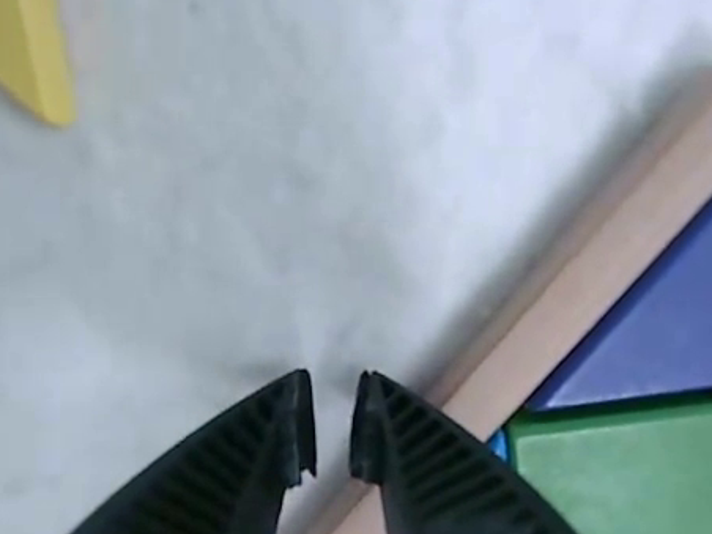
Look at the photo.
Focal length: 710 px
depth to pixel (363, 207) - 11.6 cm.
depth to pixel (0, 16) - 10.3 cm.
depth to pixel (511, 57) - 11.0 cm.
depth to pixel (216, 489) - 9.6 cm.
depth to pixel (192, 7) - 10.6 cm.
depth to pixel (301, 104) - 11.1 cm.
